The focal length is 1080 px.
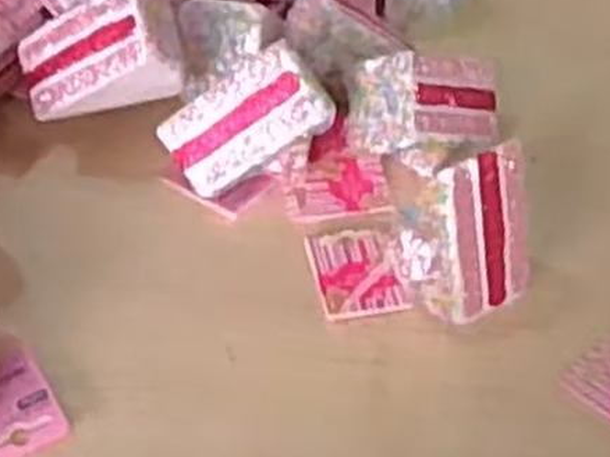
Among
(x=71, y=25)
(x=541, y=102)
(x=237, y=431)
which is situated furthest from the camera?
(x=541, y=102)

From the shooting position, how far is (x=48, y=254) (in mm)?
588

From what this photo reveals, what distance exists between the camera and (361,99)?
608mm

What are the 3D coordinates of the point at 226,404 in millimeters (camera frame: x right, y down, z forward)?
(-38, 84, 517)

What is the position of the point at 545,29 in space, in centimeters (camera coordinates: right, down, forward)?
(16.3, -13.4, 73.3)

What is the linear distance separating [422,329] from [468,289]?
3.2 centimetres

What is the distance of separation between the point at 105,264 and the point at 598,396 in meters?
0.265

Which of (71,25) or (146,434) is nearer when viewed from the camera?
(146,434)

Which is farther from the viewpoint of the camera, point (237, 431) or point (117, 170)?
point (117, 170)

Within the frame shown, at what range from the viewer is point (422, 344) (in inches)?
21.06

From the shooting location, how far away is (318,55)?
64.9cm

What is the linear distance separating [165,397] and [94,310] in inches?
2.74

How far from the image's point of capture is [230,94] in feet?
1.929

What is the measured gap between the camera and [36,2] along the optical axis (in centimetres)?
64.3

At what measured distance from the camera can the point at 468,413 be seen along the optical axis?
510 mm

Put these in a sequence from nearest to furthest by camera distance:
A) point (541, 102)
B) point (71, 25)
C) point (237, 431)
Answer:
point (237, 431) → point (71, 25) → point (541, 102)

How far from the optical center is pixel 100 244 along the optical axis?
596mm

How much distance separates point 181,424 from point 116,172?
0.186 m

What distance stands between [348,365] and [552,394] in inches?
3.90

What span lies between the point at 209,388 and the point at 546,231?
0.214 metres

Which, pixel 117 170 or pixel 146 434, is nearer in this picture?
pixel 146 434

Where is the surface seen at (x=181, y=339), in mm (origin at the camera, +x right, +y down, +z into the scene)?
(-62, 56, 547)

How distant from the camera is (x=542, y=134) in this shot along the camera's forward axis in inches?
26.19
